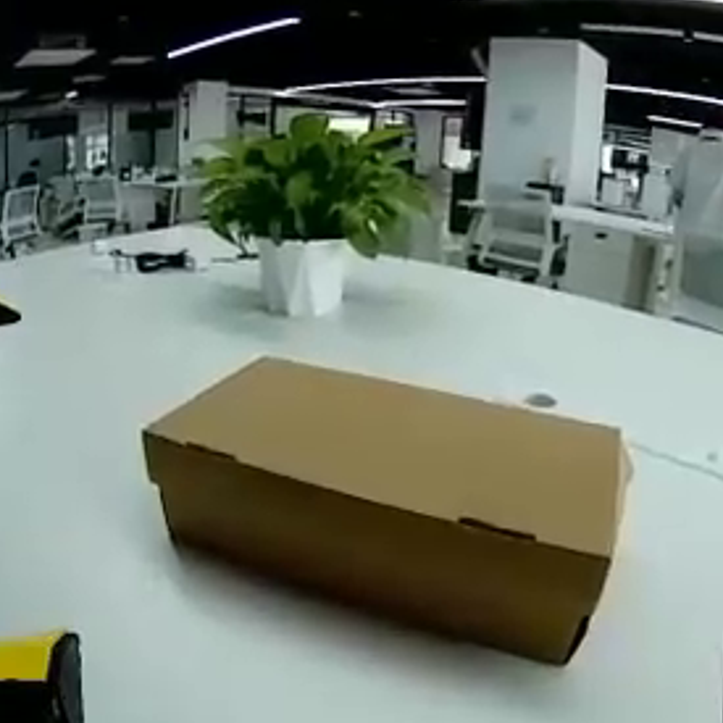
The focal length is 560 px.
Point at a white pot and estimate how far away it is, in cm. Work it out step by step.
Position in the image: (303, 274)
Opposite edges: (261, 277), (343, 277)
Size in pixels = 343 − 261 = 82 px
Actual size ≈ 13.5 cm
Distance = focal length × actual size / size in pixels = 560 × 13.5 / 82 = 92.2 cm
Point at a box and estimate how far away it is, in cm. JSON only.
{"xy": [461, 516], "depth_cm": 28.5}
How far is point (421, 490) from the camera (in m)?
0.31
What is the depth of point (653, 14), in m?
3.73
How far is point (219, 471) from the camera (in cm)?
33.1
